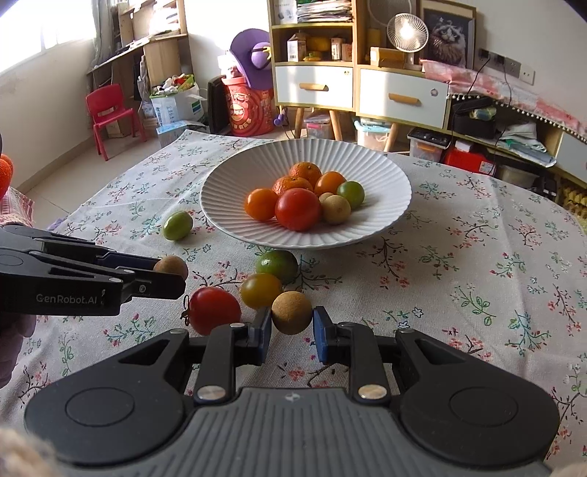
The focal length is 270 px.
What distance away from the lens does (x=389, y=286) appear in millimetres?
207

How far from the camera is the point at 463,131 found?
0.84 metres

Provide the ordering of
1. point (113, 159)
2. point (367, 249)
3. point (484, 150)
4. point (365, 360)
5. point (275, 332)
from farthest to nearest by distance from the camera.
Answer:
point (113, 159) → point (484, 150) → point (367, 249) → point (275, 332) → point (365, 360)

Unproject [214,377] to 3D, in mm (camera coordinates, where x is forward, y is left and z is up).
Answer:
(62, 19, -32)

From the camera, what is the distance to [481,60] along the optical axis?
763mm

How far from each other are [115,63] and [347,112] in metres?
1.80

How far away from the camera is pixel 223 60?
133.5 centimetres

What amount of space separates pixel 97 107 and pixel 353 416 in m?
2.19

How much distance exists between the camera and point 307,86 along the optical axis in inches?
40.38

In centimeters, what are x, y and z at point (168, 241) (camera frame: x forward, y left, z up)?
(27.0, 13.1, 0.9)

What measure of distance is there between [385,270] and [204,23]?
72.28 inches

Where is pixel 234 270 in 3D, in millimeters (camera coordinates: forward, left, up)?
(235, 49, -18)

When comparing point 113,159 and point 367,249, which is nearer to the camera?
point 367,249

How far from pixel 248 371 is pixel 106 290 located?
103mm

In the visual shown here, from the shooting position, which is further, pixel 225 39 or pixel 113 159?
pixel 113 159

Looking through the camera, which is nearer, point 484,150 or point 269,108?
point 484,150

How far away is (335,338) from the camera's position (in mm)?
101

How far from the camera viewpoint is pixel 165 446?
0.04 m

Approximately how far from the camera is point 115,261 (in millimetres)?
169

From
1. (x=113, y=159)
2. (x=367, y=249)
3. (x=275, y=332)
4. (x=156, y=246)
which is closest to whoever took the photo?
(x=275, y=332)

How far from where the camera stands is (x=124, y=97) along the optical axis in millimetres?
1552

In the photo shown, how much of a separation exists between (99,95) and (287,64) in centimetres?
139.7

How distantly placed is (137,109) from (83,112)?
711 millimetres
